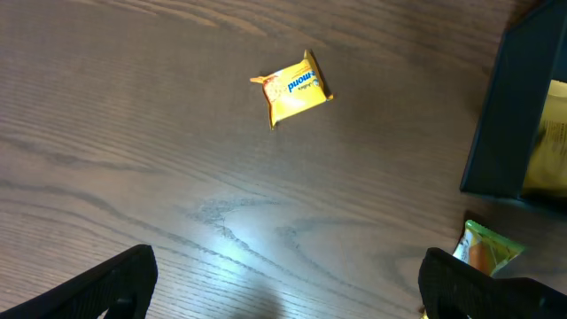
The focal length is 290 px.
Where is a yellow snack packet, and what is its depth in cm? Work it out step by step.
Pixel: (294, 87)
Opposite edges: (268, 100), (320, 74)
Size in pixels = √((320 − 268)² + (100 − 74)²) = 58 px
Real size ≈ 6.2 cm
Depth = focal length × real size / size in pixels = 290 × 6.2 / 58 = 31.0 cm
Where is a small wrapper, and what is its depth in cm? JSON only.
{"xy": [485, 249], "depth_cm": 27.7}
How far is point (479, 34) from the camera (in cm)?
31.1
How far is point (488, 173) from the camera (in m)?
0.267
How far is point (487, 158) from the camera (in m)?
0.276
